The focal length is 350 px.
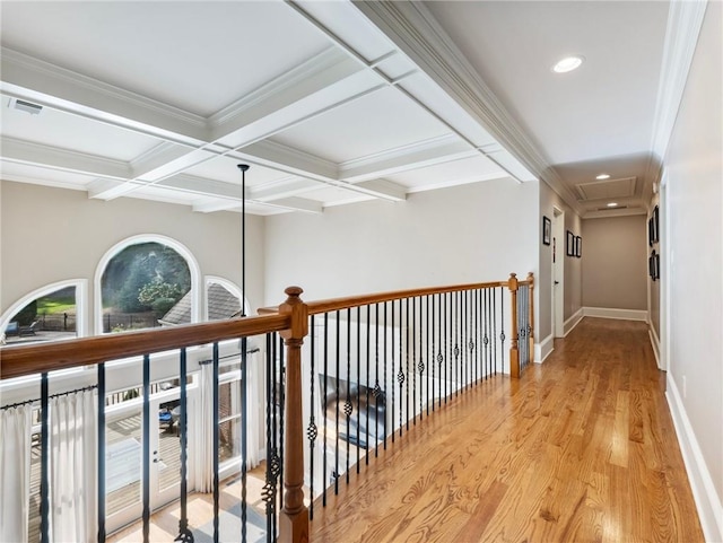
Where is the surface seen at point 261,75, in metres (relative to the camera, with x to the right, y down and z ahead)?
(-0.62, -1.23, 2.17)

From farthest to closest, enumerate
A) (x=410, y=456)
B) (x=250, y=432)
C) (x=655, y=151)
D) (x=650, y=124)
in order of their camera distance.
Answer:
(x=250, y=432), (x=655, y=151), (x=650, y=124), (x=410, y=456)

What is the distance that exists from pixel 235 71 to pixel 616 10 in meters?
2.06

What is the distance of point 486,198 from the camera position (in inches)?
180

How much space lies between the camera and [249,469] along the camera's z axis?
6516 millimetres

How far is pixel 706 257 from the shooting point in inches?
61.2

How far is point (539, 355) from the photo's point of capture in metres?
4.19

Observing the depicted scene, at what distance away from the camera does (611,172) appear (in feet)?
14.4

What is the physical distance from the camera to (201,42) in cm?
187

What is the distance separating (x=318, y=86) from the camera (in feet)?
6.70

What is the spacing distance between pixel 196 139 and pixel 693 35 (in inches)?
123

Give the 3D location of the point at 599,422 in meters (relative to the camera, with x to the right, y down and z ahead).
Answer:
(1.69, 1.07, 2.46)

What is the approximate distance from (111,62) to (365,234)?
13.7 feet

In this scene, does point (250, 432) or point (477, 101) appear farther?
point (250, 432)

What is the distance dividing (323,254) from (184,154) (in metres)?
3.54

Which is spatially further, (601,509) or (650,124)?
(650,124)

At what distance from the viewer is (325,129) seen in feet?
9.96

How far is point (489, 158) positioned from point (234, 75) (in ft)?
7.68

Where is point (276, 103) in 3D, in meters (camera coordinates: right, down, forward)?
(-0.56, -1.11, 2.28)

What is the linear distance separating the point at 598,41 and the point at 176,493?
7.63m

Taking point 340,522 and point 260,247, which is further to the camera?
point 260,247

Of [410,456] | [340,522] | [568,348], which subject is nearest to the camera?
[340,522]

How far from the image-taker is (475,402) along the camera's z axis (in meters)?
2.89
